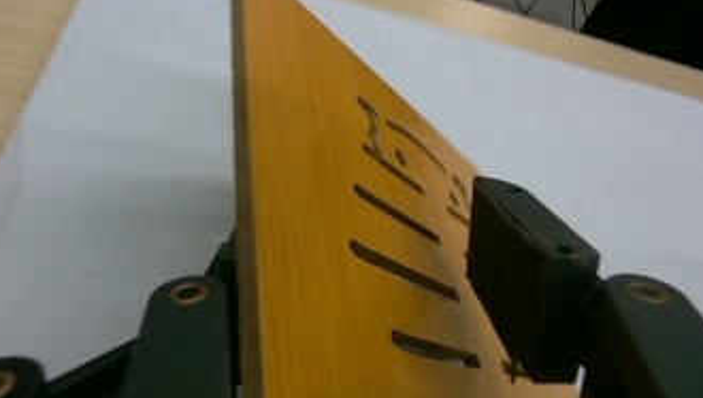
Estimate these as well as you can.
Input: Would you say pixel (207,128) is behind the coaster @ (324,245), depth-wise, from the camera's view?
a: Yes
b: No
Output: a
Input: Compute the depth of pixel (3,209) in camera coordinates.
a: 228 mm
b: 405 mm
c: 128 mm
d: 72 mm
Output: c
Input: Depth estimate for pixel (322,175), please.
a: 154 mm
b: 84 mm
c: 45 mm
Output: b
